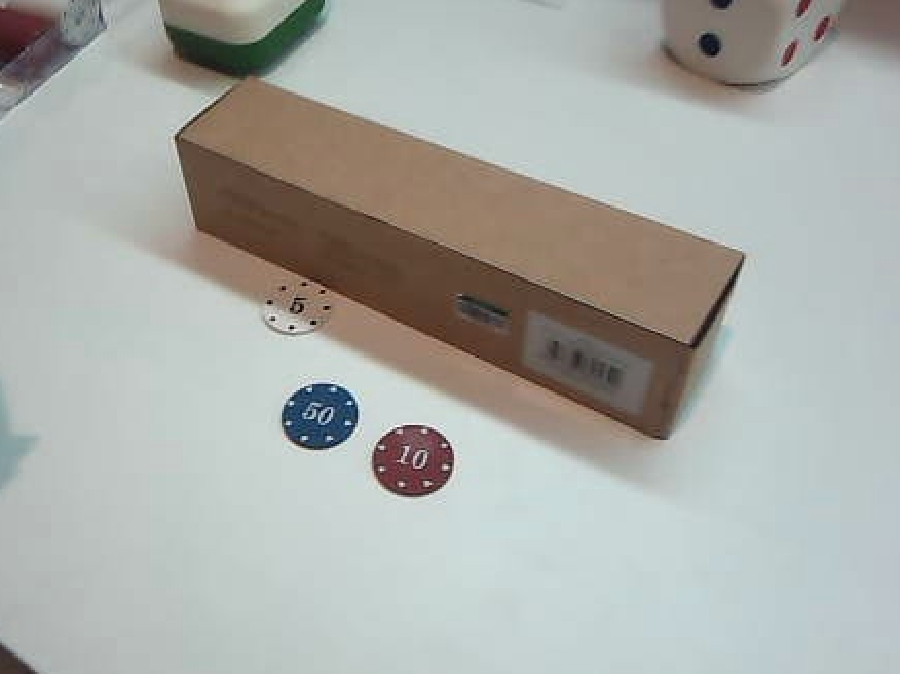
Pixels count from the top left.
How wide must the gripper open to fit around the red chip seen at [411, 455], in centimeters? Round it. Say it as you would aloud. -> Four centimetres
How long do you think the barcode label seen at [564, 352] is, in centimeters? Round it. Say it as you would aloud. -> Six centimetres
How far is it from the blue chip seen at [321, 414] over to the barcode label seen at [564, 352], in centimeters? Round it. Say it as you would aloud. -> Twelve centimetres
Could you estimate how far the barcode label seen at [564, 352] is from the camera, in centimeters? Round it. Say it as you would aloud. -> Forty-four centimetres
Planning a pinch grasp: is the blue chip seen at [321, 414] narrower than the 2 centimetres finger gap? -> Nope
Calculate the distance from the rectangular box seen at [586, 296] to the red chip seen at [411, 455]. Measure in centimeters. Round it. Say it as you would aloud. -> Eleven centimetres
